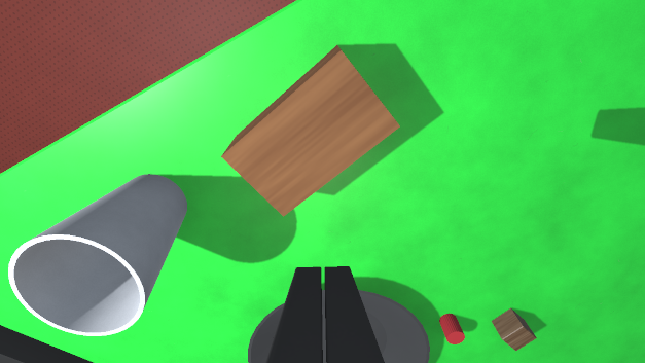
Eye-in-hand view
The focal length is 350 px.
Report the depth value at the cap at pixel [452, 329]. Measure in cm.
34.3 cm
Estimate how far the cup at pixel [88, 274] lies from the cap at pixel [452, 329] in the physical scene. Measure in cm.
31.7 cm
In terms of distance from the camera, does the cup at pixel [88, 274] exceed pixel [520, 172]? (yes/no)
no
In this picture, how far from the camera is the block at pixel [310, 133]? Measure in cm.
23.0 cm
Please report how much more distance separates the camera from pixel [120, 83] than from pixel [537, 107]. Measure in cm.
72.5 cm
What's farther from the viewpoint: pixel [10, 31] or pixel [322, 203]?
pixel [10, 31]
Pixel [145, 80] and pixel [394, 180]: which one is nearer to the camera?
pixel [394, 180]
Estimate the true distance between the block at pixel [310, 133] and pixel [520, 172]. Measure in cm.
18.8 cm
